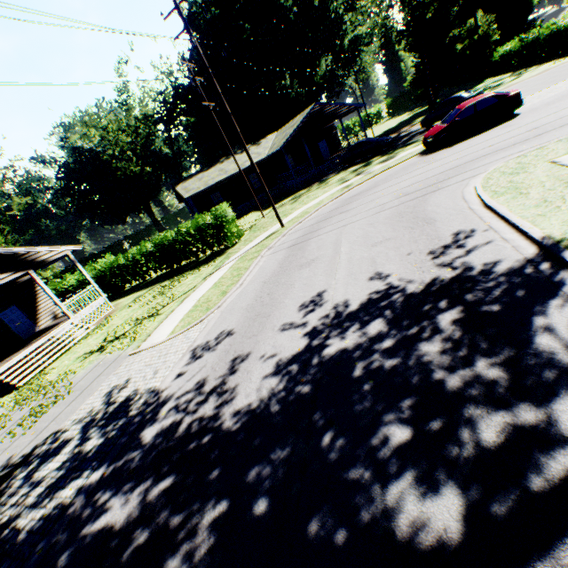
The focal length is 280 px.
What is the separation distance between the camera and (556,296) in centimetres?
447

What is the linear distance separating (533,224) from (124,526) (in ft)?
31.1

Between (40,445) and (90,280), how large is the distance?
44.5 ft

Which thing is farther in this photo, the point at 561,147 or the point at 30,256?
the point at 30,256

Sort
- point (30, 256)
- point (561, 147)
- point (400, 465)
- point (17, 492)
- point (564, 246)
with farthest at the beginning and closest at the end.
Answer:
point (30, 256), point (561, 147), point (17, 492), point (564, 246), point (400, 465)

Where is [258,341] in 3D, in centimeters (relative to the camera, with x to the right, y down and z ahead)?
(-65, 147, 730)

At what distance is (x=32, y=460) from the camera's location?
727cm

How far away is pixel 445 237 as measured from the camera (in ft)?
25.0

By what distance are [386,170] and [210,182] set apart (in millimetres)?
19552

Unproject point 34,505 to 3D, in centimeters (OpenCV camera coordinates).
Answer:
(-495, 439, 563)

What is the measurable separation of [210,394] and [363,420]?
3527 millimetres

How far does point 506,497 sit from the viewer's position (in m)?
2.76

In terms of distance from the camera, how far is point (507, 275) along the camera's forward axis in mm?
5359

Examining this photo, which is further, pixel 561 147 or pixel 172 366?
pixel 561 147

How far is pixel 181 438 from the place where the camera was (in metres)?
5.47

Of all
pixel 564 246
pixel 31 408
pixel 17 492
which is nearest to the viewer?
pixel 564 246

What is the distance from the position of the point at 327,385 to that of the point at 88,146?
66335 millimetres

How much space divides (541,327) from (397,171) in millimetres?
14960

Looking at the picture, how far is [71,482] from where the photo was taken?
18.9ft

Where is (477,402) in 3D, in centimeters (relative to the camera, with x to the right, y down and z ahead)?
(248, 151, 363)

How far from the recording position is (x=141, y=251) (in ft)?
71.2

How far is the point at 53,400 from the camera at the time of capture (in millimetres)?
9977

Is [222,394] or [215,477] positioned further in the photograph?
[222,394]
